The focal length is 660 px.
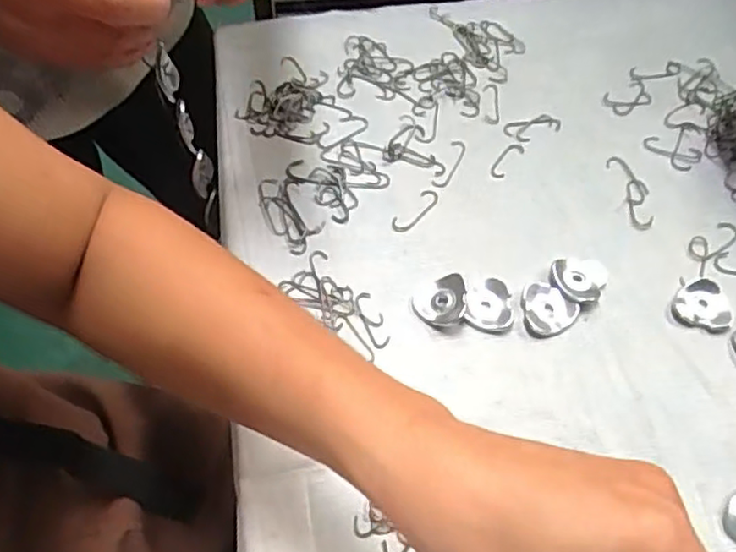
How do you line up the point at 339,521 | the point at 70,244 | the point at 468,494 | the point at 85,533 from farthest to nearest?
the point at 85,533
the point at 339,521
the point at 70,244
the point at 468,494

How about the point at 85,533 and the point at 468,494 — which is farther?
the point at 85,533

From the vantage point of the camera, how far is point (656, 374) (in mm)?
398

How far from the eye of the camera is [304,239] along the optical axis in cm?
44.5

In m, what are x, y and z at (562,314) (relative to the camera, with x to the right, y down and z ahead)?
(0.124, 0.024, 0.416)

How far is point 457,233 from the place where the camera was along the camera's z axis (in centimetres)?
44.4

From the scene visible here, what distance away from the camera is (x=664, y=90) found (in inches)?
20.60

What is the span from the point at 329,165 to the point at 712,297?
0.891 feet

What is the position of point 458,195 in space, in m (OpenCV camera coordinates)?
(0.065, -0.057, 0.468)

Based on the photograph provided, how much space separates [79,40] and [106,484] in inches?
10.49

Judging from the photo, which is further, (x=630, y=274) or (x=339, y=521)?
(x=630, y=274)

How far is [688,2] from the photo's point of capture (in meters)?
0.56

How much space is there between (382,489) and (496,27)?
450 millimetres

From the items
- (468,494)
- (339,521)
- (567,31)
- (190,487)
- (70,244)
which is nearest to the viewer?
(468,494)

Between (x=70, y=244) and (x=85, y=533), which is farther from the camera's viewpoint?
(x=85, y=533)

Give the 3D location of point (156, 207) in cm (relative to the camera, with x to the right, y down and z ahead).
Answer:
(-10.0, -3.2, 31.1)

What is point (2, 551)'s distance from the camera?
36.8 centimetres

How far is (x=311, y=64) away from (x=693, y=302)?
1.085 feet

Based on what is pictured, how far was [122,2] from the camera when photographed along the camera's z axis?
1.009 ft

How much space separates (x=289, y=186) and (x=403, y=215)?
0.278 feet

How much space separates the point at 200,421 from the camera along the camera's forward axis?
479 millimetres

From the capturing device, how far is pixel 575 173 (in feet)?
1.57

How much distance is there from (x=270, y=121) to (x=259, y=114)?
0.01m
